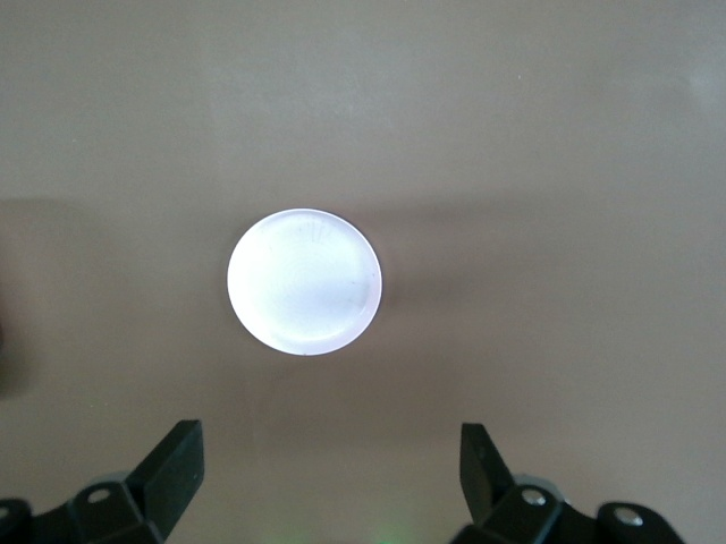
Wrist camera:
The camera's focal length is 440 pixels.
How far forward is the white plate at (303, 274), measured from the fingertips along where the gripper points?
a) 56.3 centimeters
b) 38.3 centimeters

b)

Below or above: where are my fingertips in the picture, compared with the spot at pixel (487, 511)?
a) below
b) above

b)

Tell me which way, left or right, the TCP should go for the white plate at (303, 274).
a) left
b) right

a)

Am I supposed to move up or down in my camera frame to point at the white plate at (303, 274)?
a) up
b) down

a)

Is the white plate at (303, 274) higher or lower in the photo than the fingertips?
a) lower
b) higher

b)

